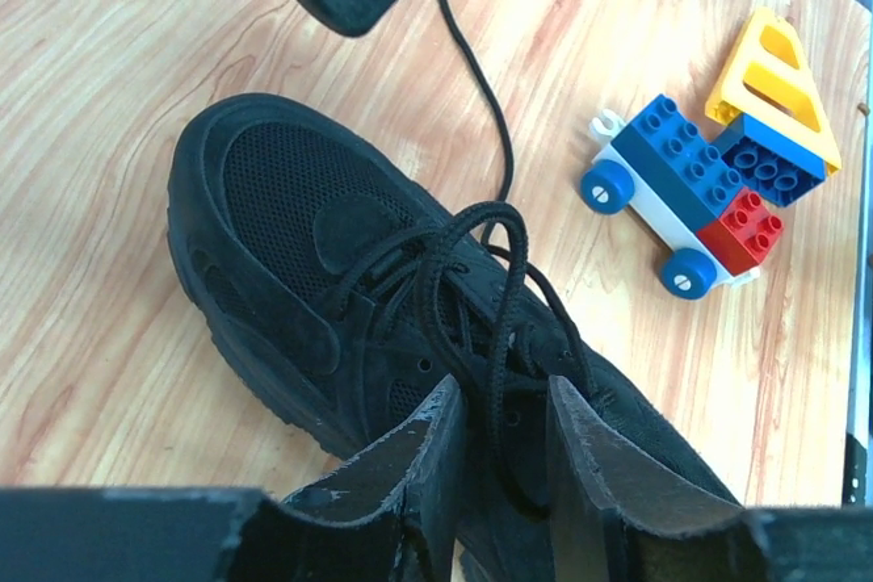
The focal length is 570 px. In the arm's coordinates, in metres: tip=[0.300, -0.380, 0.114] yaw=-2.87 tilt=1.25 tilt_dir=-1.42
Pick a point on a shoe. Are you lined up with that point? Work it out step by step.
Shoe: pixel (348, 289)
Where the gripper would land if lowered straight down: (499, 392)
Error right in the image ~ -0.041 m
Error up in the image ~ 0.031 m
Image right, in the arm's axes = (cos(yaw), sin(yaw)) = (cos(-2.87), sin(-2.87)) = (-0.963, -0.268)
Image up, in the arm's axes = (-sin(yaw), cos(yaw)) = (0.268, -0.963)
Move = error right * image right + error up * image up = -0.041 * (-0.963, -0.268) + 0.031 * (0.268, -0.963) = (0.048, -0.019) m
New position = tip + move = (0.300, -0.380) + (0.048, -0.019) = (0.348, -0.399) m
Length of the move = sqrt(0.048**2 + (-0.019)**2) = 0.052 m
Lined up (within 0.02 m)? 0.052 >= 0.02, so no
